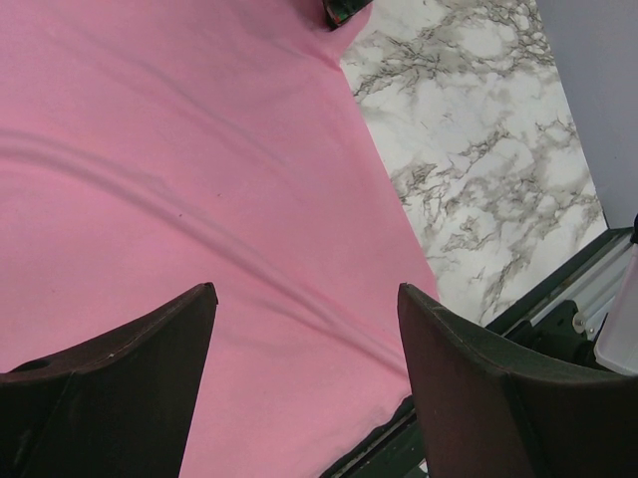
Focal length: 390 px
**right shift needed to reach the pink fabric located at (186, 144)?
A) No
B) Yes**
A

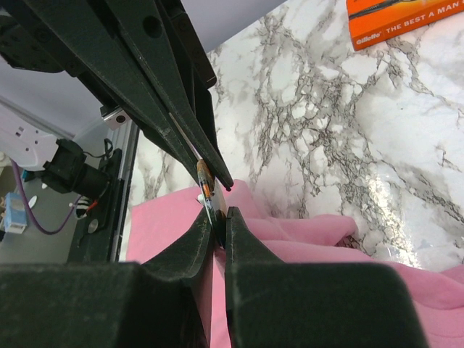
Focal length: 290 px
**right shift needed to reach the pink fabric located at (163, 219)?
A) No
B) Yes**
A

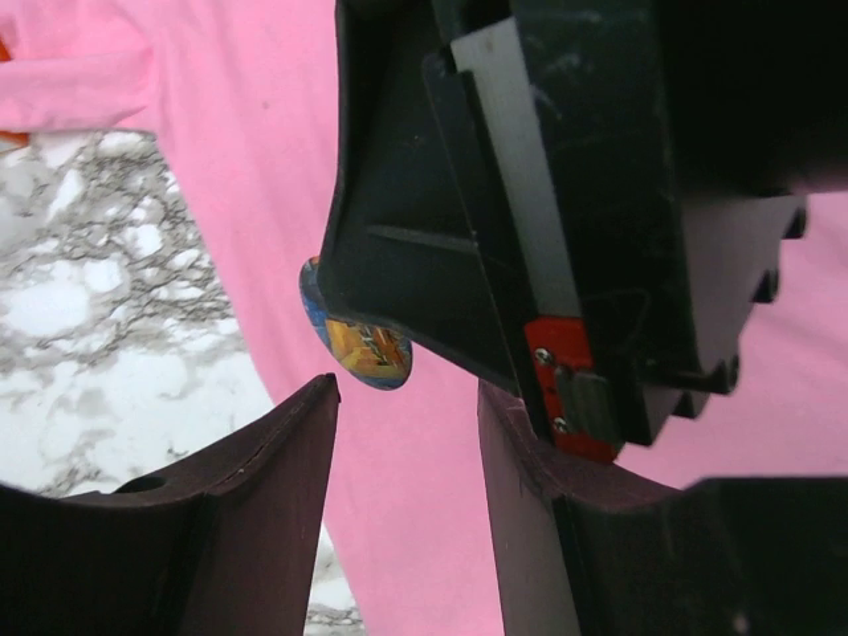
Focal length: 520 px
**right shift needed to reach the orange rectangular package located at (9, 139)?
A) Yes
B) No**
B

